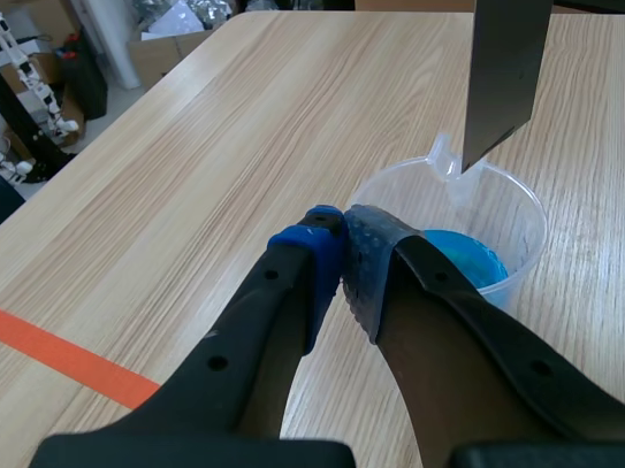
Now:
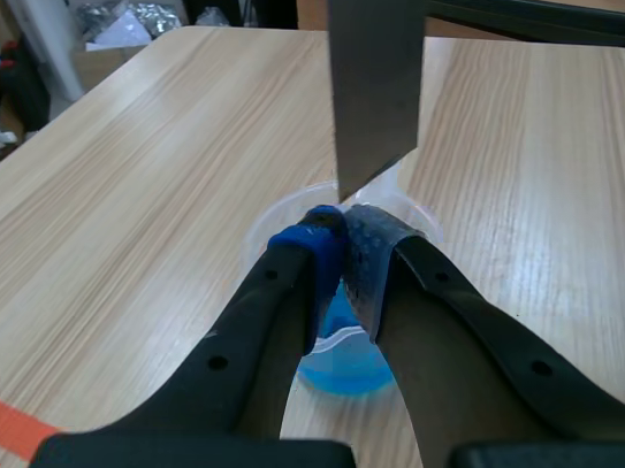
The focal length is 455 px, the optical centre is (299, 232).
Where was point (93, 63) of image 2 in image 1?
[148, 52]
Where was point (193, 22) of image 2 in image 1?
[244, 8]
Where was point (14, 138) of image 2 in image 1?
[76, 126]
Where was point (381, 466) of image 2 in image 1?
hidden
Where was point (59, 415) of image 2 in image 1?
[163, 374]
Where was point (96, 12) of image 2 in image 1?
[150, 1]
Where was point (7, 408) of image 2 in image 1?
[116, 367]
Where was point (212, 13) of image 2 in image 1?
out of view
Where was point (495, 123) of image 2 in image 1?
[575, 100]
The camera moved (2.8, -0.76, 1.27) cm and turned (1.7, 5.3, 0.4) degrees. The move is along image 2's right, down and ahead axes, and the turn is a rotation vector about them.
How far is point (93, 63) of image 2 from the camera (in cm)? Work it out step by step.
Same point in image 1: (148, 52)
Lens distortion: small
With the camera's turn undone = (148, 52) rotated by (-1.7, -5.3, -0.4) degrees = (100, 63)
Disparity in x = 100 - 93 = 7 px, too small to triangulate
Depth by eye ~ 201.1 cm
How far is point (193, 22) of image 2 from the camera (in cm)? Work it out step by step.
Same point in image 1: (244, 8)
Lens distortion: small
With the camera's turn undone = (244, 8) rotated by (-1.7, -5.3, -0.4) degrees = (200, 22)
Disparity in x = 200 - 193 = 7 px, too small to triangulate
Depth by eye ~ 216.4 cm
